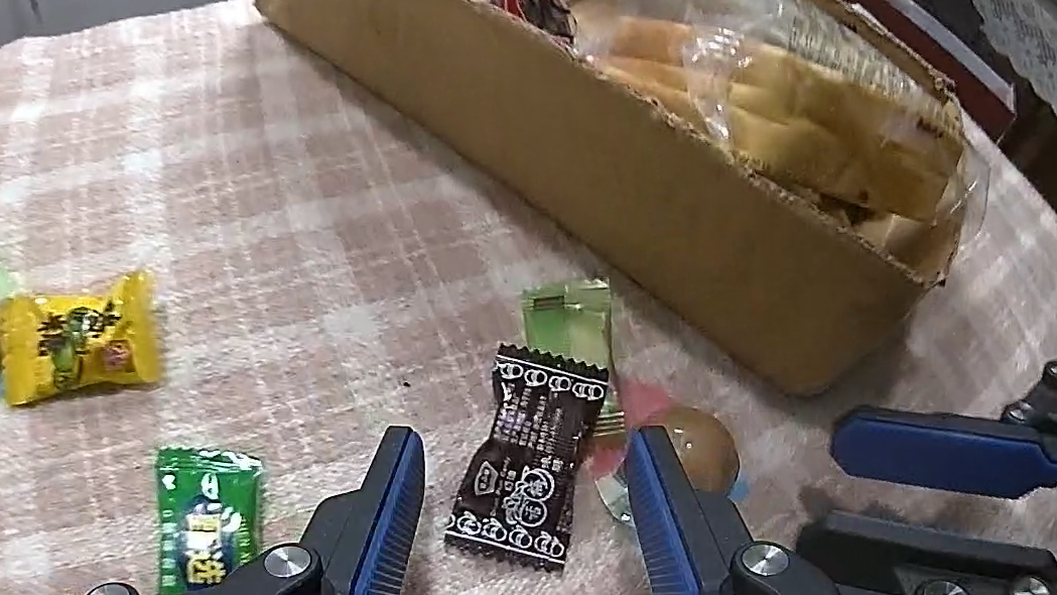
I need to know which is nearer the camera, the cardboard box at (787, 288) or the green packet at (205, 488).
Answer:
the green packet
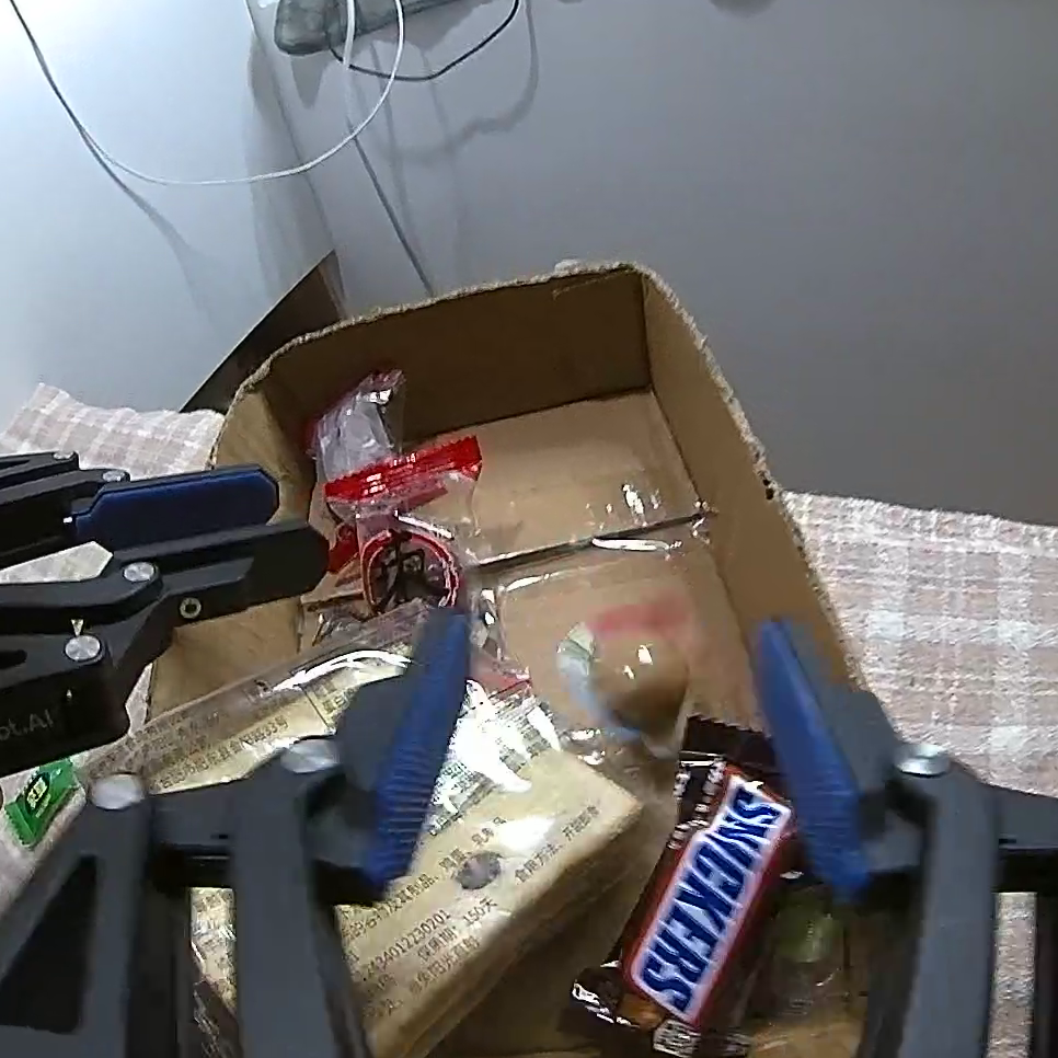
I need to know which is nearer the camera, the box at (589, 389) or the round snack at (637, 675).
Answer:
the round snack
